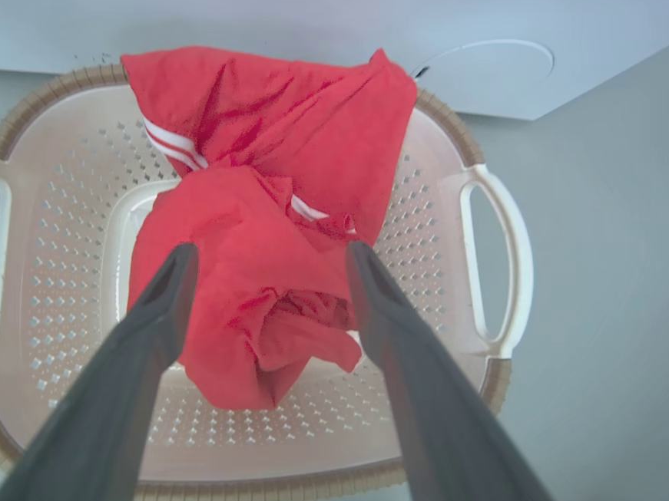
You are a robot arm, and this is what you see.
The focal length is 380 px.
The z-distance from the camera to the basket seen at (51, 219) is 22.1 centimetres.
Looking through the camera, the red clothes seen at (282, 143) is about 26.4 centimetres away.
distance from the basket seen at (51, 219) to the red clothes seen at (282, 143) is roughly 16.2 centimetres
